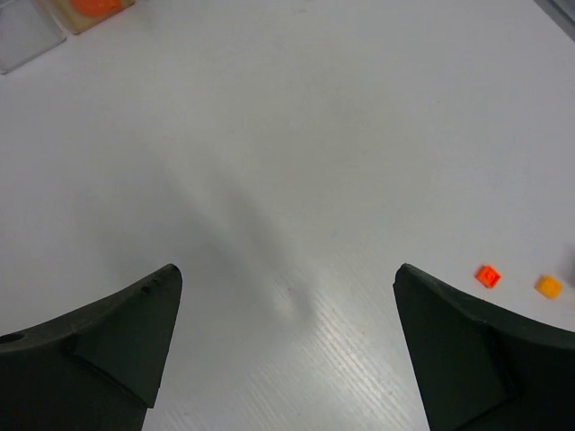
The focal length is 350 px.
Q: how far forward along the gripper's axis is the yellow brick relative to the finger tips
Reply in plain English.
A: Something like 0.091 metres.
Q: is the yellow brick on the gripper's right side
A: yep
